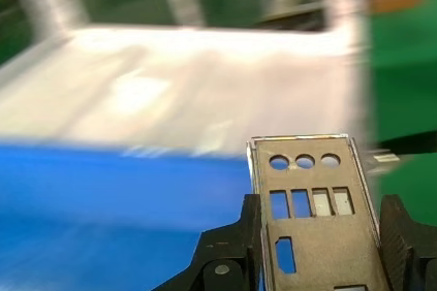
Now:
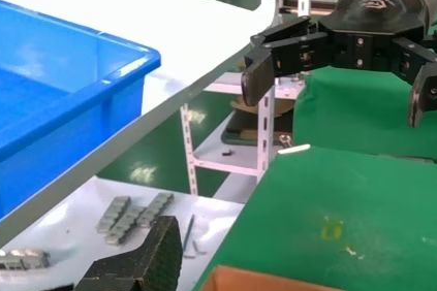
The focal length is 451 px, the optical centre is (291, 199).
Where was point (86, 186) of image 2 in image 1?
hidden
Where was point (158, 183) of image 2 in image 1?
hidden
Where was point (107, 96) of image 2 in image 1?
hidden
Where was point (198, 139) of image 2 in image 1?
hidden
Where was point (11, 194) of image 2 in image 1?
out of view
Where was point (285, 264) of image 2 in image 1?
out of view
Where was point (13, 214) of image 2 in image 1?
out of view
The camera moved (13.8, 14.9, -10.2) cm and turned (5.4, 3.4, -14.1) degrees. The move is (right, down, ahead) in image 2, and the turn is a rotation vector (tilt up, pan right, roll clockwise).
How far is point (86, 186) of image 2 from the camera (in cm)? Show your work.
Same point in image 1: hidden, so can't triangulate
Estimated depth ≈ 105.2 cm
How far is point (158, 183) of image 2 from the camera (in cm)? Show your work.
Same point in image 1: hidden, so can't triangulate
Estimated depth ≈ 211.4 cm
